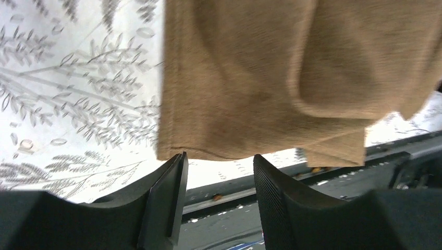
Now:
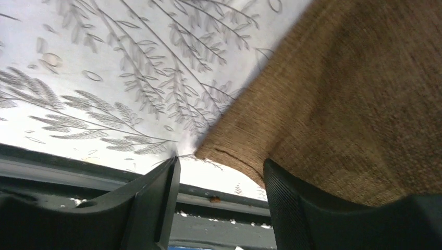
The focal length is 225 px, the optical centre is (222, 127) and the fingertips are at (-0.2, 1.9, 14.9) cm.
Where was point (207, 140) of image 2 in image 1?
[160, 143]
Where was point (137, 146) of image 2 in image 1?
[121, 178]
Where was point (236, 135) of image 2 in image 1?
[181, 129]
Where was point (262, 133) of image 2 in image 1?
[200, 118]
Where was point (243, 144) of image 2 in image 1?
[191, 134]
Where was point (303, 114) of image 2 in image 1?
[219, 88]
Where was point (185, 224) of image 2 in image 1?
[202, 228]
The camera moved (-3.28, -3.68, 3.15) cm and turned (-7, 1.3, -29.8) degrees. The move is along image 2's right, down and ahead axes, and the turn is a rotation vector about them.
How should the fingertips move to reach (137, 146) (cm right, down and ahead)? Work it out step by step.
Same point in image 1: (121, 178)
Lens distortion: small
With the camera's turn undone = (121, 178) rotated by (7, -1.3, 29.8) degrees = (110, 93)
Disparity in y = 93 − 146 = -53 px
Pixels from centre = 93 − 127 = -34 px
Depth = (focal length × move down − pixels from centre × move ahead) / disparity = (225 × (-3.68) − (-34) × 3.15) / (-53) = (-828 − (-107.1)) / (-53) = -720.9 / (-53) = 13.6 cm
Right of the camera = (x − centre x) × depth / focal length = (137 − 222) × 13.6 / 225 = -5.1 cm
Down from the camera = (y − centre y) × depth / focal length = (146 − 127) × 13.6 / 225 = 1.1 cm
From the fingertips = (right, down, depth) − fingertips = (-5.1, 1.1, 13.6) − (-0.2, 1.9, 14.9) = (-4.9, -0.8, -1.3) cm
Between the fingers? maybe
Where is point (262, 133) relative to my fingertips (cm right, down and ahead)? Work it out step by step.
Same point in image 1: (200, 118)
Lens distortion: small
With the camera's turn undone = (200, 118) rotated by (7, -1.3, 29.8) degrees = (209, 80)
Disparity in x = 209 − 262 = -53 px
Pixels from centre = 209 − 222 = -13 px
Depth = (focal length × move right − pixels from centre × move ahead) / disparity = (225 × (-3.28) − (-13) × 3.15) / (-53) = (-738 − (-40.95)) / (-53) = -697.05 / (-53) = 13.2 cm
Right of the camera = (x − centre x) × depth / focal length = (262 − 222) × 13.2 / 225 = 2.3 cm
Down from the camera = (y − centre y) × depth / focal length = (133 − 127) × 13.2 / 225 = 0.4 cm
From the fingertips = (right, down, depth) − fingertips = (2.3, 0.4, 13.2) − (-0.2, 1.9, 14.9) = (2.5, -1.5, -1.7) cm
Between the fingers? no
